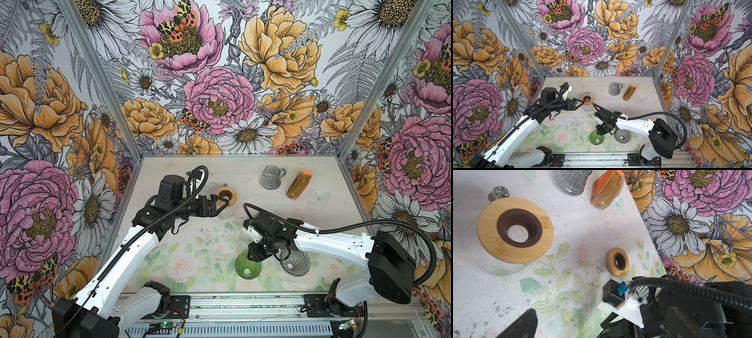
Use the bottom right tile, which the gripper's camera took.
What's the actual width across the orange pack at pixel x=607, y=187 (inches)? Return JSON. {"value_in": 3.9}
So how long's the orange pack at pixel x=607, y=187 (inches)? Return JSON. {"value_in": 6.4}
